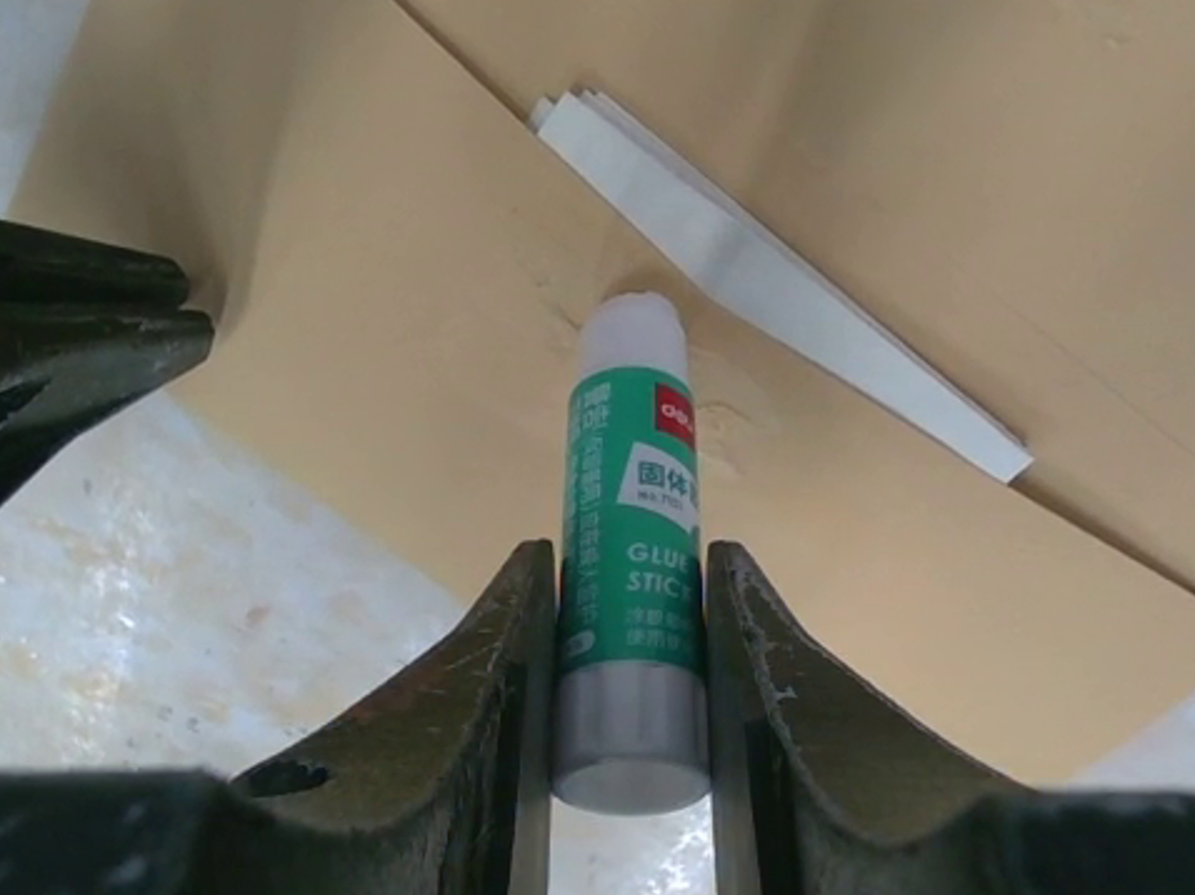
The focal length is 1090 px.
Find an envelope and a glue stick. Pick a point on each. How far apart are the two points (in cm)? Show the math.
Envelope: at (1008, 158), depth ≈ 16.0 cm
Glue stick: at (626, 758), depth ≈ 12.1 cm
Offset across the image ≈ 9.4 cm
Depth offset = 16.0 - 12.1 = 3.9 cm
Distance = √(offset across the image² + depth offset²) = √(9.4² + 3.9²) = 10.2 cm
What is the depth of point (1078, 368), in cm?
17.2
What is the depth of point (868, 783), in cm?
7.0
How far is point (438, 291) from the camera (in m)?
0.19
